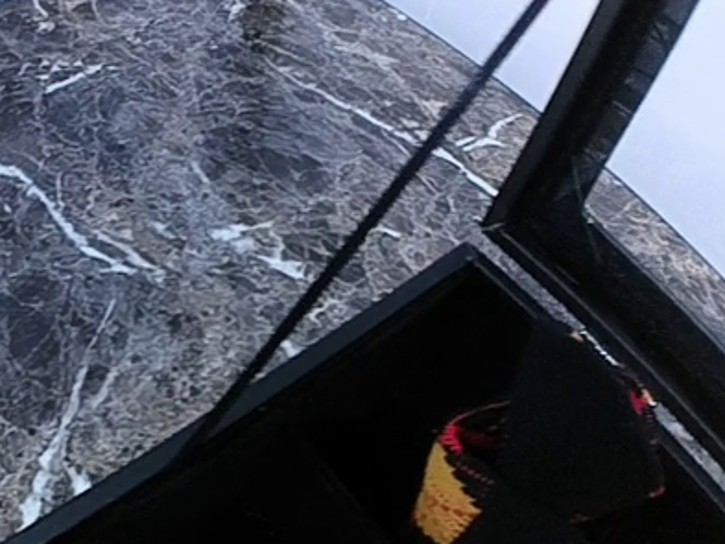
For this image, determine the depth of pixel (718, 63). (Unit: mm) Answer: 317 millimetres
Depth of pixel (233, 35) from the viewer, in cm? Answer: 38.1 centimetres
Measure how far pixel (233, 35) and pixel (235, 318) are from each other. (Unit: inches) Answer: 8.7 inches
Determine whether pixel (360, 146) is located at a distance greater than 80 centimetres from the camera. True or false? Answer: false
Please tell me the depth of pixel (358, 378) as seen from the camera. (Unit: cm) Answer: 16.9 centimetres
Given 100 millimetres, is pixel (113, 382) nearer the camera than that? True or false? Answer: false
